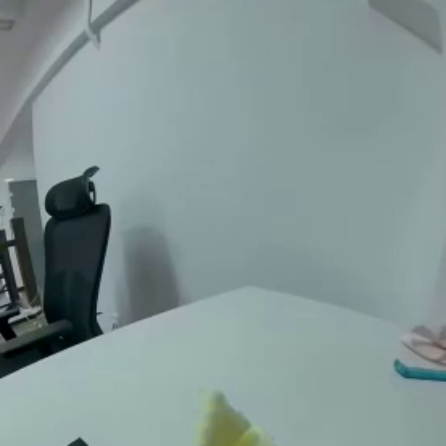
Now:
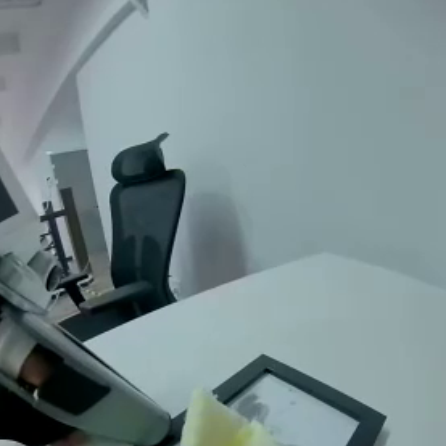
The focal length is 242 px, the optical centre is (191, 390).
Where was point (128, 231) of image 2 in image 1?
[59, 266]
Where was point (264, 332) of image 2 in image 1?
[118, 397]
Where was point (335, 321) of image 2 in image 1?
[216, 374]
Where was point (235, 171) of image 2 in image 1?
[166, 204]
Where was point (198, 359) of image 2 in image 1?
[26, 439]
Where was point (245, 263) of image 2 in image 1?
[178, 297]
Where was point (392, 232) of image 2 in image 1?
[319, 259]
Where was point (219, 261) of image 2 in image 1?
[153, 294]
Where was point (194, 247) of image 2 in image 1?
[130, 281]
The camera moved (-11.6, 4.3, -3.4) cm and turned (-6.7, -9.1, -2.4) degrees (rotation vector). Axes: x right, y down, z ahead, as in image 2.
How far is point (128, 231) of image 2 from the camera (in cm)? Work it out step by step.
In image 1: (59, 266)
Lens distortion: too large to triangulate
Depth by eye ≈ 93.4 cm
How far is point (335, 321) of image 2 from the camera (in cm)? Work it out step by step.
In image 1: (216, 374)
Lens distortion: too large to triangulate
Depth by eye ≈ 27.4 cm
